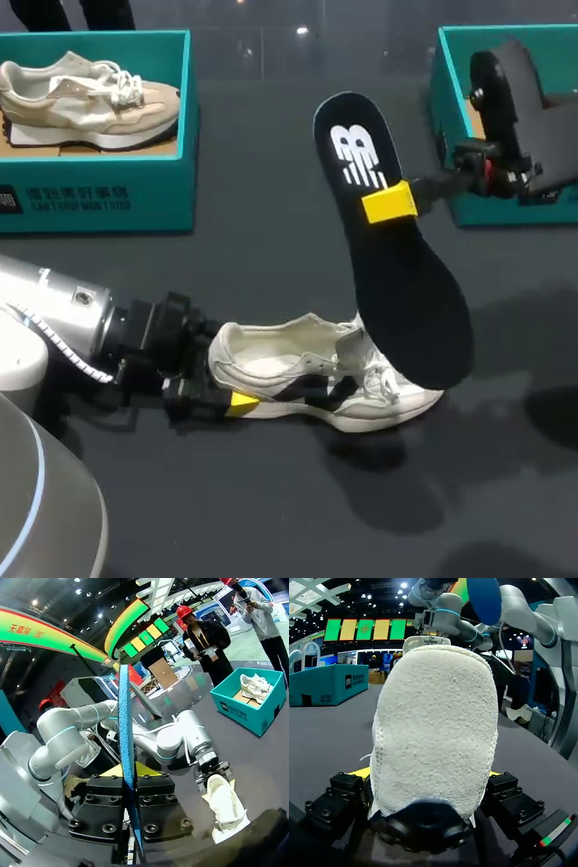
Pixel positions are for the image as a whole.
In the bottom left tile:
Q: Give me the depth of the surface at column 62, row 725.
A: Roughly 33 centimetres from the viewpoint.
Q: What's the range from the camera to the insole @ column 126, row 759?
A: Somewhere near 9 centimetres.
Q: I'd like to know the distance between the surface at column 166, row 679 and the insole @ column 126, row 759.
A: Approximately 531 centimetres.
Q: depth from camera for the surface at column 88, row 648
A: Looks like 569 centimetres.
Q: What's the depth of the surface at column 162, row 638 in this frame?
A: Maybe 608 centimetres.
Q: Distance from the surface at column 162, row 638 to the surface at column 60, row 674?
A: It comes to 611 centimetres.
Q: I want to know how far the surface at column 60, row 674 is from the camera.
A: The surface at column 60, row 674 sits about 557 centimetres away.
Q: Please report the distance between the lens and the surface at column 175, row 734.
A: That's 49 centimetres.
